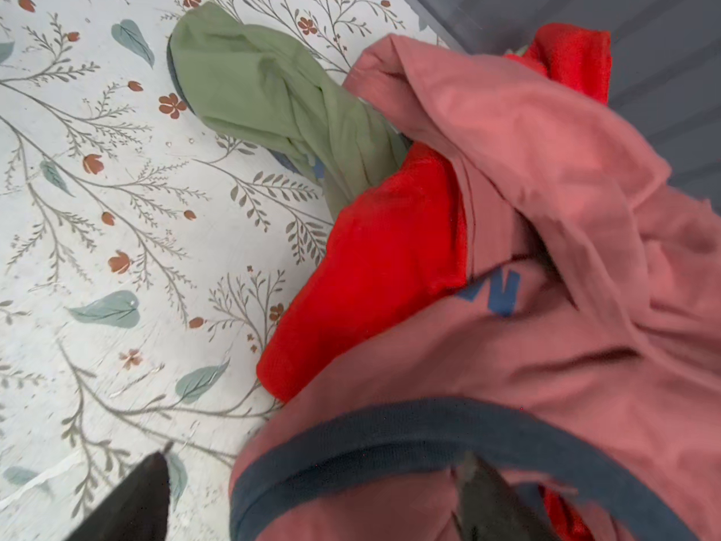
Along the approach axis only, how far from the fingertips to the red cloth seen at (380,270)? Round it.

Estimated 12 cm.

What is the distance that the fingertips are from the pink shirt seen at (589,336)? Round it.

13 cm.

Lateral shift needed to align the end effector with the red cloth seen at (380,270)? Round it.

Probably 4 cm right.

